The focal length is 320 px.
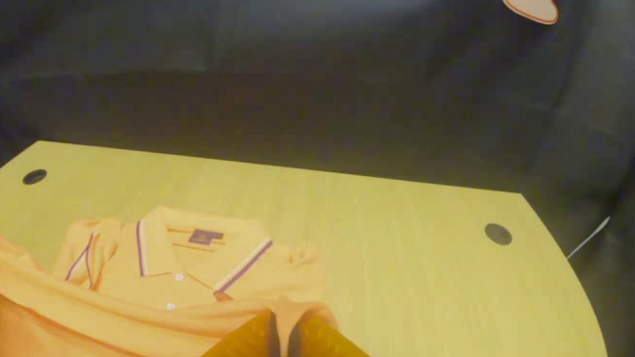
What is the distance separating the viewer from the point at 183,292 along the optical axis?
11.04 inches

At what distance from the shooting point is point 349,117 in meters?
0.494

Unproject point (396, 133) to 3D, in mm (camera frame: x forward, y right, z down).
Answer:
(506, 136, -86)

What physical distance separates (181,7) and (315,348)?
541 mm

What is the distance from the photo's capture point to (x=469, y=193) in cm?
51.7

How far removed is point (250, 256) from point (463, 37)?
483mm

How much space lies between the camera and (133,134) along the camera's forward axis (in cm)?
51.3

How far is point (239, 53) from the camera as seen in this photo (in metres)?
0.442

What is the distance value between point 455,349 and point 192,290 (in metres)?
0.289

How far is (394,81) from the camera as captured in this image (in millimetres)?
459

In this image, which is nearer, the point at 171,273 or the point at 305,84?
the point at 171,273

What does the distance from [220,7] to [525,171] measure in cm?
66.4

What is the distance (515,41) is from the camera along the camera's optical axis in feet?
1.301

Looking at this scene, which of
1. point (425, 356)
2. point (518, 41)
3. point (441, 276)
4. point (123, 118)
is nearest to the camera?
point (425, 356)

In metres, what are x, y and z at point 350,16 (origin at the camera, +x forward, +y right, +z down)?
(0.407, 0.058, -0.277)

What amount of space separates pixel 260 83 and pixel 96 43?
342mm

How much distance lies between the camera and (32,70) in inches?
16.40

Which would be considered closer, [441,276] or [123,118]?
[441,276]

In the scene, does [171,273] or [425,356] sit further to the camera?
[171,273]

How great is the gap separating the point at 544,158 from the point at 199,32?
703mm

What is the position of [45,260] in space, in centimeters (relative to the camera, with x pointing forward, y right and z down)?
(26.1, -33.8, 11.9)

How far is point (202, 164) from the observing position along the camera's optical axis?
19.98 inches

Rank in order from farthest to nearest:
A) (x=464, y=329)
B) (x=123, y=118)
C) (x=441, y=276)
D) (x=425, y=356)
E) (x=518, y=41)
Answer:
(x=123, y=118) > (x=518, y=41) > (x=441, y=276) > (x=464, y=329) > (x=425, y=356)
